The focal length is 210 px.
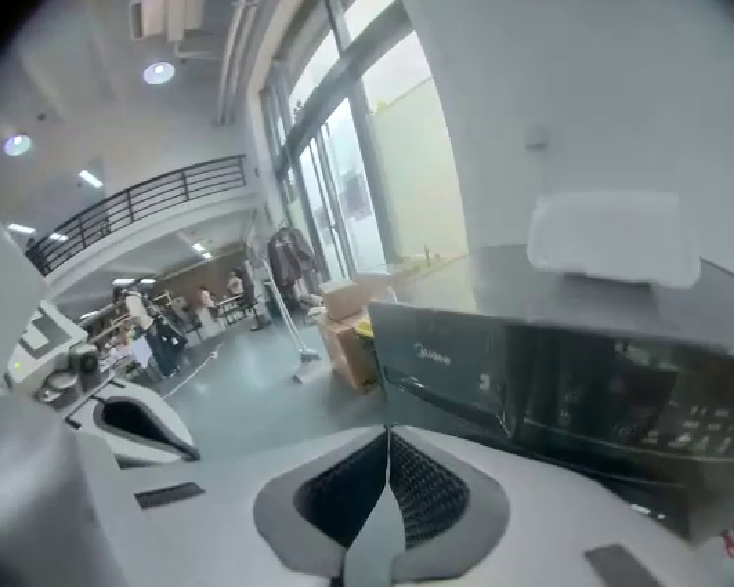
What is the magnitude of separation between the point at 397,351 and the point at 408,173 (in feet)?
5.284

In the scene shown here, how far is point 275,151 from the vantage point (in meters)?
3.513

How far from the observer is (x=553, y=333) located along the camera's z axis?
110 millimetres

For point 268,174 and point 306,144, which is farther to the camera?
point 268,174

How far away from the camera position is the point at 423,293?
0.832ft

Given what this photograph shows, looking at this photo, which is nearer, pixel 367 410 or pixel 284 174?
pixel 367 410

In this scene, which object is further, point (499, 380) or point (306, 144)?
point (306, 144)

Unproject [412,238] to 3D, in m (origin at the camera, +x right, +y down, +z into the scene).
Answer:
(0.365, -0.458, 1.675)

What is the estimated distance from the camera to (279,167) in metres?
3.445

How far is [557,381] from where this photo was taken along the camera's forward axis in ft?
0.353

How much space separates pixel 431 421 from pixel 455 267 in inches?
10.41

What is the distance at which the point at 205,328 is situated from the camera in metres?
4.363

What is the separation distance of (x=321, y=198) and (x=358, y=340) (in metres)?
2.152

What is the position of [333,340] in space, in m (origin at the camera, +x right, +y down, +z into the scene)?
(-0.213, 0.294, 1.299)

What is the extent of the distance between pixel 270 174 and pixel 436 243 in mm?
3702

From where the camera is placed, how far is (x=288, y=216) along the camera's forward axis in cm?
387.0

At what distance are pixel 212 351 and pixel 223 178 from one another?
3.584 meters

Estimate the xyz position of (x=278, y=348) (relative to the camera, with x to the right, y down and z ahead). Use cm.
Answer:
(-106.3, 63.6, 236.7)

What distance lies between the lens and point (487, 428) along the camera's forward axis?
0.554ft

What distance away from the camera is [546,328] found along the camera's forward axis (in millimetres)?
115

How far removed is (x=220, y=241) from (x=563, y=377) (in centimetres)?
597.6

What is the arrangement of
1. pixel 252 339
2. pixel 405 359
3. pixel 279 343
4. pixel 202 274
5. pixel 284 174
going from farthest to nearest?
pixel 202 274 > pixel 284 174 > pixel 252 339 > pixel 279 343 > pixel 405 359

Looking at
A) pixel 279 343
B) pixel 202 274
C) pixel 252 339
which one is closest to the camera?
pixel 279 343
